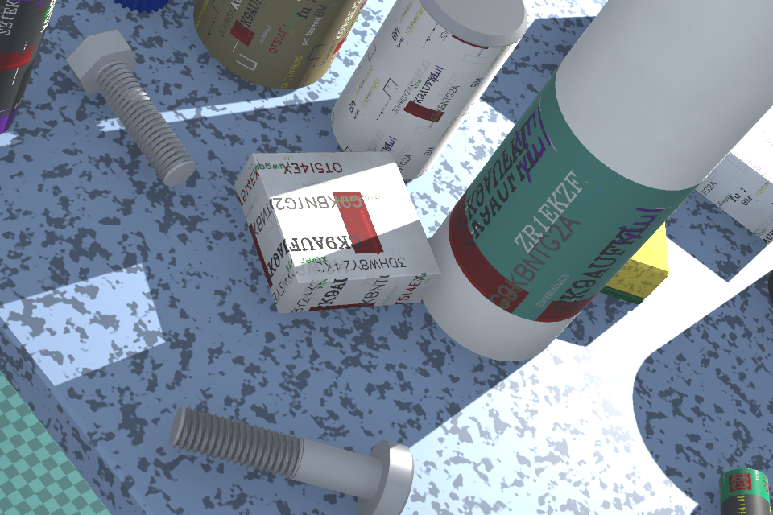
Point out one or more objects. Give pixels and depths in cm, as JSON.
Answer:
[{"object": "can", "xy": [424, 77], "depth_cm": 75.6}]

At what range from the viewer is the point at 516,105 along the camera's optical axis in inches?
35.74

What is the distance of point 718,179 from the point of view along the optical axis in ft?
3.014

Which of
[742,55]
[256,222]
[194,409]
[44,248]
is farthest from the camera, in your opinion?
[256,222]

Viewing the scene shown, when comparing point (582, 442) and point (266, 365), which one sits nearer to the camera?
point (266, 365)

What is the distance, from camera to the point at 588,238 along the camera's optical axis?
69.6 cm

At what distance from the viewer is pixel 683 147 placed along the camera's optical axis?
2.115 feet

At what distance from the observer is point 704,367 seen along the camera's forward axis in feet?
2.761

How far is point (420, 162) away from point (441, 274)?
79mm

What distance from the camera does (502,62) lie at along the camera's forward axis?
0.760 meters

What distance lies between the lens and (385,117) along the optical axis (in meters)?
0.784

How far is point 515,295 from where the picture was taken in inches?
28.96

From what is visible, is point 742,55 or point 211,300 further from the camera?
point 211,300

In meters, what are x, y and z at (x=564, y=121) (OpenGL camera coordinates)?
(0.082, 0.063, -0.669)

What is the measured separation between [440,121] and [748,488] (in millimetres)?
254

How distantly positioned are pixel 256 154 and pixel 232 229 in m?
0.041

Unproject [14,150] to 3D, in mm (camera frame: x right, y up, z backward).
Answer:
(-186, 53, -726)

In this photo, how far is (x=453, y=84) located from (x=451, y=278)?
3.99 inches
